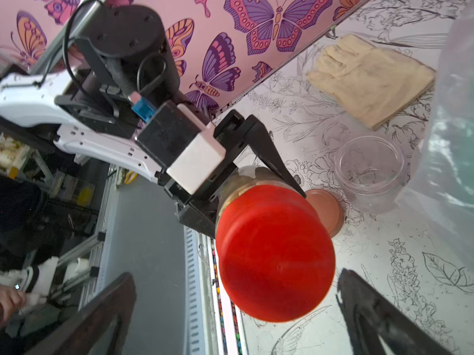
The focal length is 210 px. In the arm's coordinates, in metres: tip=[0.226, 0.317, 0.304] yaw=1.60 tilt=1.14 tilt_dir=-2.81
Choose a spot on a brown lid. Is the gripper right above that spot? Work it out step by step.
Brown lid: at (325, 211)
Where the gripper would land: (243, 285)
Offset right in the image ≈ 0.003 m
Offset up in the image ≈ 0.128 m
Image right, in the arm's axes = (cos(yaw), sin(yaw)) = (cos(1.60), sin(1.60)) = (-0.029, 1.000)
Image up, in the arm's axes = (-sin(yaw), cos(yaw)) = (-1.000, -0.029)
Move = offset right × image right + offset up × image up = 0.003 × (-0.029, 1.000) + 0.128 × (-1.000, -0.029) = (-0.128, -0.001) m
Target = tip + move = (0.226, 0.317) + (-0.128, -0.001) = (0.098, 0.316) m
Distance to move = √((-0.128)² + (-0.001)²) = 0.128 m
Lined up (within 0.02 m)? 0.128 ≥ 0.02, so no
